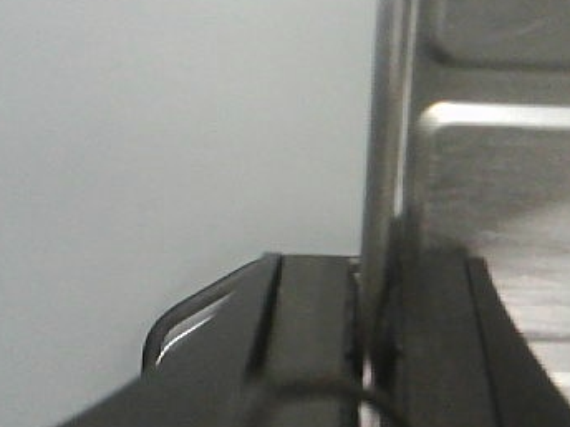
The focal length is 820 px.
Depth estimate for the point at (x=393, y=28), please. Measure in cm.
11.9 cm
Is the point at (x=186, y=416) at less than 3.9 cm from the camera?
No
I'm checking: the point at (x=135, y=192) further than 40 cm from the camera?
Yes
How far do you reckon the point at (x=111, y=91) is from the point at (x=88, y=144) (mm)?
66 mm
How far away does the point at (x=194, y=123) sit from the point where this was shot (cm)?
96.5 cm
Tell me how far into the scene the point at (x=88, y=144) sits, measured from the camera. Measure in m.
0.958 m
